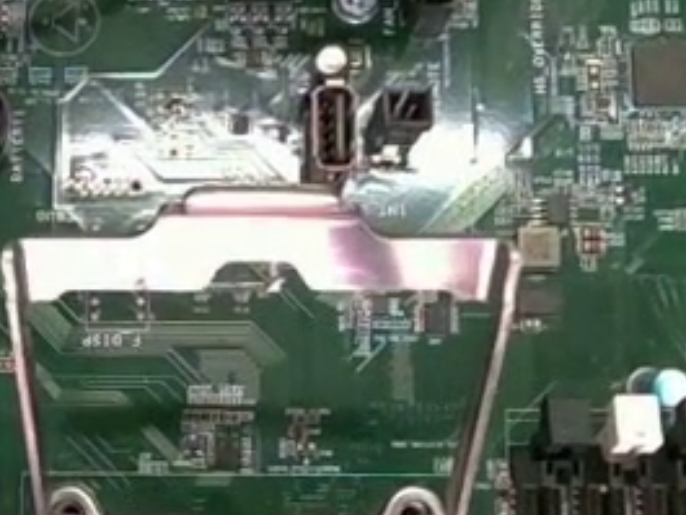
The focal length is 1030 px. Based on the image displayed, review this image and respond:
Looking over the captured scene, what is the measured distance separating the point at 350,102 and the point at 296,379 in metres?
0.045

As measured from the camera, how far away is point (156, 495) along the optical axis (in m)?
0.162

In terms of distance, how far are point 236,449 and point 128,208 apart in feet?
0.146

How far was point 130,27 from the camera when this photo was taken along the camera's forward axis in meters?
0.178

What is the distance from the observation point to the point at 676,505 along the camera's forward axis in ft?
0.550

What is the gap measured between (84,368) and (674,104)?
10.9cm

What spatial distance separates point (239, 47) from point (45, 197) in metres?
0.042

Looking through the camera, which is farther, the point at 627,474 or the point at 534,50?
the point at 534,50

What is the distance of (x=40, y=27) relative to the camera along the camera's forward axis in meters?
0.176

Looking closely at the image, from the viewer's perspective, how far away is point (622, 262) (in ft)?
0.594

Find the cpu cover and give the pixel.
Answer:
(190, 254)

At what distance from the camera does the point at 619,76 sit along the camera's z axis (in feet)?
0.616

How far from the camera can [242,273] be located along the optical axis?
0.171m

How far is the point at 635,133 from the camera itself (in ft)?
0.610

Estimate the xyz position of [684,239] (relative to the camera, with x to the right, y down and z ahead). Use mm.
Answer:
(56, -2, 183)

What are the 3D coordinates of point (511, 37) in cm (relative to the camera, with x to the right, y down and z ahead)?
(2.8, -3.7, 18.7)
